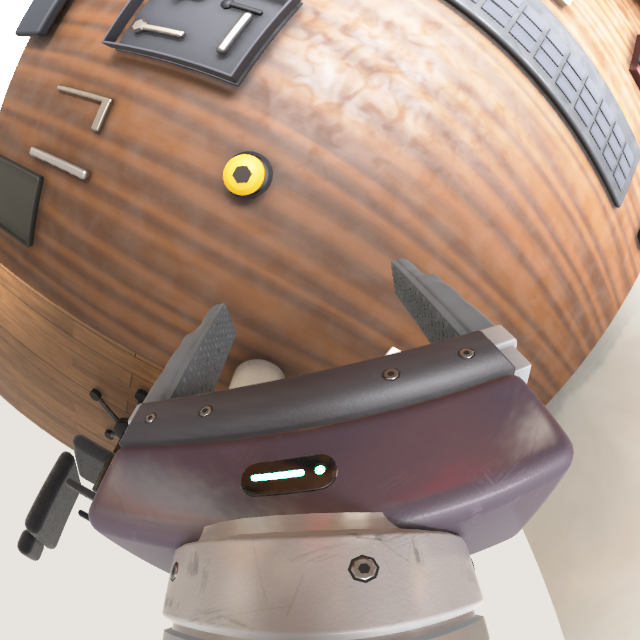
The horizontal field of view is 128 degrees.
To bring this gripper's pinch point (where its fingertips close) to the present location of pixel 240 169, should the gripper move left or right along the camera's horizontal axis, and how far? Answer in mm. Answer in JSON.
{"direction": "left", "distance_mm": 80}

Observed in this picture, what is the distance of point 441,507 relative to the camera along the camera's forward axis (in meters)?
0.036

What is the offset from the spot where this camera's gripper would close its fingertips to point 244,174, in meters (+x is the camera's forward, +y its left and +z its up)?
(0.093, 0.076, 0.144)

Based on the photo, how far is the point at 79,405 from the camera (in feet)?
4.840

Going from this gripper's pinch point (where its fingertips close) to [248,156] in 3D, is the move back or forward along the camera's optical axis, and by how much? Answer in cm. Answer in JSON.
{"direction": "forward", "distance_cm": 8.9}

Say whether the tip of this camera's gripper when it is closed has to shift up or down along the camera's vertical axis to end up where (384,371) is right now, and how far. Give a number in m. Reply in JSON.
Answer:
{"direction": "down", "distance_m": 0.027}

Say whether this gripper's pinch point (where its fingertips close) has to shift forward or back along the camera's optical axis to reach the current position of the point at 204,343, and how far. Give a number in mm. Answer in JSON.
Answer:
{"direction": "back", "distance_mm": 43}

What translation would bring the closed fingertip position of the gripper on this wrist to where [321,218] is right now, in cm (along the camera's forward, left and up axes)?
(15.9, -0.8, 11.3)

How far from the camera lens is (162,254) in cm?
35.1

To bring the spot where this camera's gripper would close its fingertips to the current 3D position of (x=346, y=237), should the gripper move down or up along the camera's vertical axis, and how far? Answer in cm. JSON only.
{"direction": "up", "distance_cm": 9.1}

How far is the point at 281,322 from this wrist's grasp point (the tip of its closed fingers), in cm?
23.0

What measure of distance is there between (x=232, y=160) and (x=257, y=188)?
1.74 inches

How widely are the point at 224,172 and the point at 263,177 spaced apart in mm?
45

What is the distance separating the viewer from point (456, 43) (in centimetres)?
22.5

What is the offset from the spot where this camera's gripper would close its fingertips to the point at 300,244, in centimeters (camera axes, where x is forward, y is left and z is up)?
(17.3, 1.8, 8.2)

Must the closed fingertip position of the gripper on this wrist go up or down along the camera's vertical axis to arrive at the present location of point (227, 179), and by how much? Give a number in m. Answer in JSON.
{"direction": "up", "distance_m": 0.142}

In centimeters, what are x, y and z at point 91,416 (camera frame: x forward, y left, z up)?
(152.3, 164.3, -69.4)

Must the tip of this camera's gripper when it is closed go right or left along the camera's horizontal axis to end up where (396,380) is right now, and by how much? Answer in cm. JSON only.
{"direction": "right", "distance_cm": 2.5}

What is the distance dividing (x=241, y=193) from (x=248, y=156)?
43 mm

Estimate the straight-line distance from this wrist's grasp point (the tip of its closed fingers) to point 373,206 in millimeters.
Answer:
214
